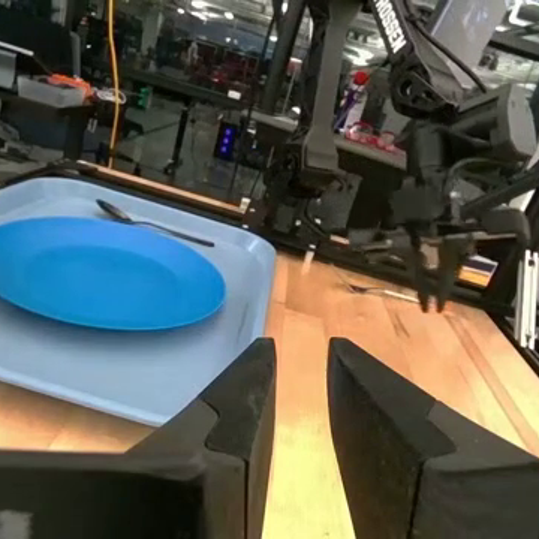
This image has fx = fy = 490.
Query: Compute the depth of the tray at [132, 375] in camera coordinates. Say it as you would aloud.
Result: Thirty-nine centimetres.
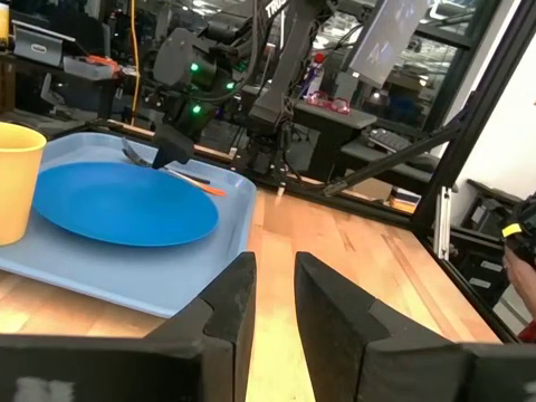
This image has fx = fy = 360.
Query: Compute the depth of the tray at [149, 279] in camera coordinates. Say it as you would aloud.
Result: Thirty-nine centimetres.
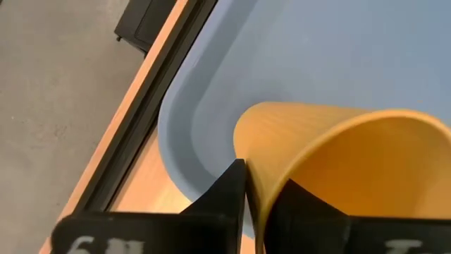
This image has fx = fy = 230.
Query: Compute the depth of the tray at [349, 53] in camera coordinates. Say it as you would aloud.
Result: Eighteen centimetres.
